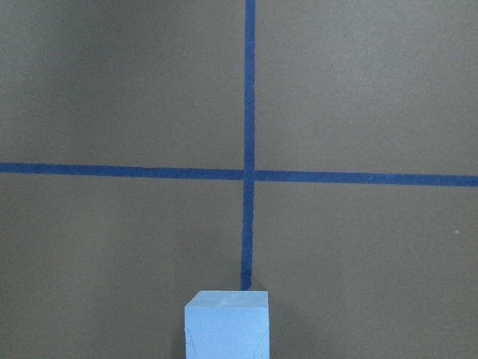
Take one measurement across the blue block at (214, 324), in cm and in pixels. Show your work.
Real size ≈ 5.7 cm
Endpoints: (185, 324), (268, 324)
Size in pixels = 268 - 185 = 83 px
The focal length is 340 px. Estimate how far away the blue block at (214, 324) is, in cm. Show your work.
Distance = focal length * real size / size in pixels = 340 * 5.7 / 83 = 23.3 cm
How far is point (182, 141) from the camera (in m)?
0.32
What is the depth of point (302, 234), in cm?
30.3
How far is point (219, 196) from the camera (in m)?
0.31
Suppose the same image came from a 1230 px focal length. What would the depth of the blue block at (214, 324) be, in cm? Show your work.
Distance = focal length * real size / size in pixels = 1230 * 5.7 / 83 = 84.5 cm
